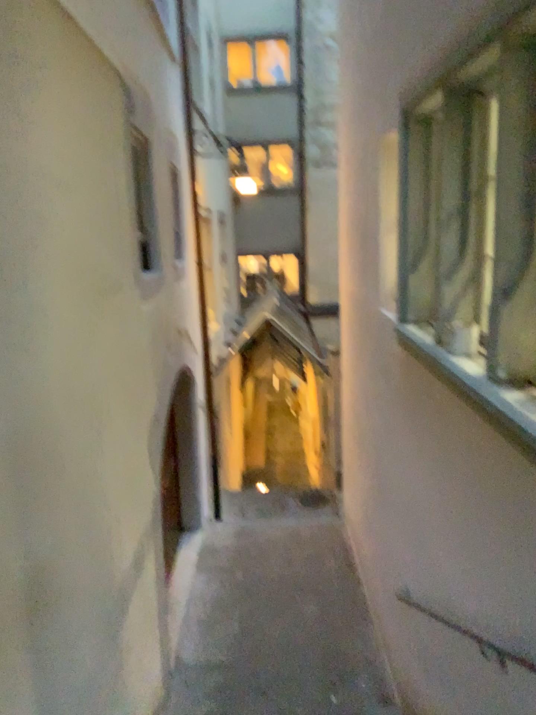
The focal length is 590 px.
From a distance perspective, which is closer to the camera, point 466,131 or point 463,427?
point 463,427

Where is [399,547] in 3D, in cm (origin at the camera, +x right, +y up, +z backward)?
(83, -124, -369)

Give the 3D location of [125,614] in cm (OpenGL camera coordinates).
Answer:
(-80, -150, -332)

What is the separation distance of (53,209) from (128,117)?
1.90 meters

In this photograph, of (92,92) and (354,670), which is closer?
(92,92)

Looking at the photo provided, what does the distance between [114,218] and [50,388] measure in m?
1.44

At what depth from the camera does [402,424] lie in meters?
3.52

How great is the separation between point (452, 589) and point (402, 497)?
0.98 meters

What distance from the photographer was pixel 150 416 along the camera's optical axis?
4.24 m

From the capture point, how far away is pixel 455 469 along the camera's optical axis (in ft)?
8.32

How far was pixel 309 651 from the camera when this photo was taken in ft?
15.5

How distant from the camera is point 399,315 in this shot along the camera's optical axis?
361 cm

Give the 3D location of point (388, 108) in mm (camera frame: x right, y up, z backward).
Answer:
(768, 1523, -3719)

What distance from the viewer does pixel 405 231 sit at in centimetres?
356

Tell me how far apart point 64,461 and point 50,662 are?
71 cm

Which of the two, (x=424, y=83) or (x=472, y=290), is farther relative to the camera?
(x=424, y=83)

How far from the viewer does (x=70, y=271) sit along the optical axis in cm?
244

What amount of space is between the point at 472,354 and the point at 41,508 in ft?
5.63

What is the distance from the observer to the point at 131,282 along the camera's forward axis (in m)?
3.70

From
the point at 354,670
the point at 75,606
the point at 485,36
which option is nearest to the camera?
the point at 485,36

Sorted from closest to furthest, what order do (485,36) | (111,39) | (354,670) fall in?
(485,36), (111,39), (354,670)

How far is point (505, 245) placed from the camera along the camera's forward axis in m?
2.11

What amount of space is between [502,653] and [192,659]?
3.21 m
